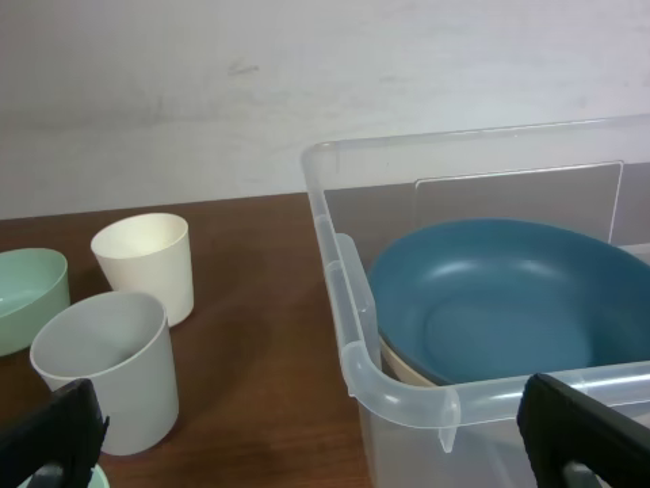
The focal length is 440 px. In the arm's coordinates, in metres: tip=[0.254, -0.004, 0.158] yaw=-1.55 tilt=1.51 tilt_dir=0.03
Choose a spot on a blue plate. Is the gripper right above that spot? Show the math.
Blue plate: at (511, 298)
Spot straight below the gripper: below the picture
Gap right in the picture ≈ 0.147 m
Gap up in the picture ≈ 0.219 m
Picture right, in the arm's axes = (cos(yaw), sin(yaw)) = (cos(-1.55), sin(-1.55)) = (0.021, -1.000)
Picture up, in the arm's axes = (-sin(yaw), cos(yaw)) = (1.000, 0.021)
Move = gap right × picture right + gap up × picture up = 0.147 × (0.021, -1.000) + 0.219 × (1.000, 0.021) = (0.222, -0.142) m
New position = tip + move = (0.254, -0.004) + (0.222, -0.142) = (0.476, -0.146) m
Length of the move = √(0.222² + (-0.142)²) = 0.264 m
Lined up (within 0.02 m)? 0.264 ≥ 0.02, so no
